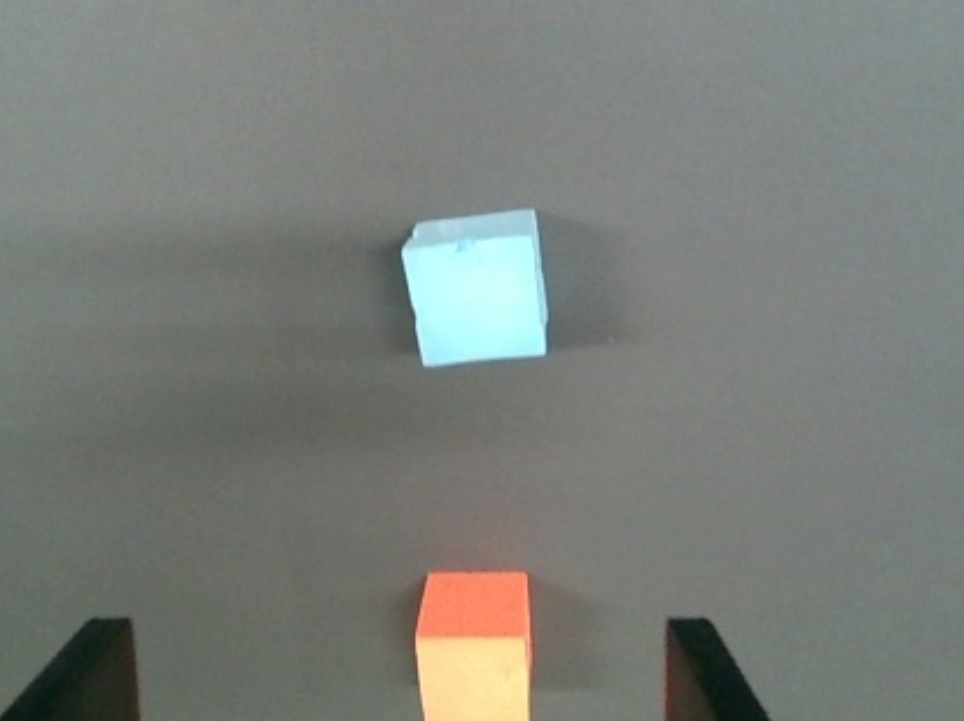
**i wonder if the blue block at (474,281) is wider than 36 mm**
Yes.

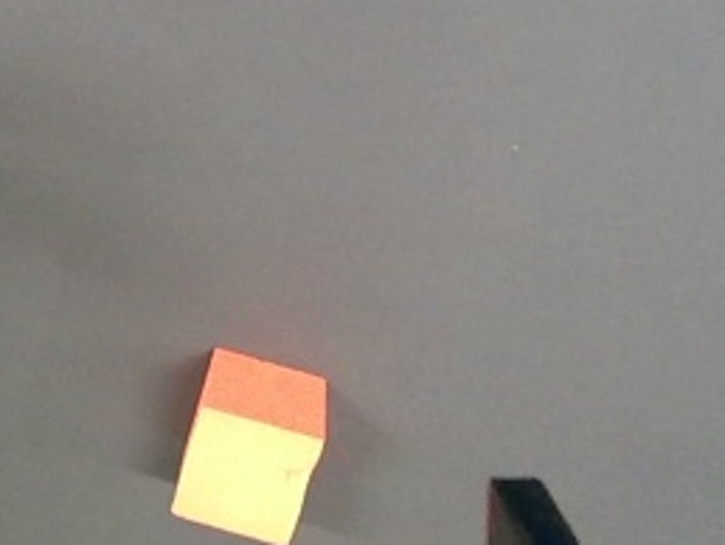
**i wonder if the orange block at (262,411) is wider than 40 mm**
Yes.

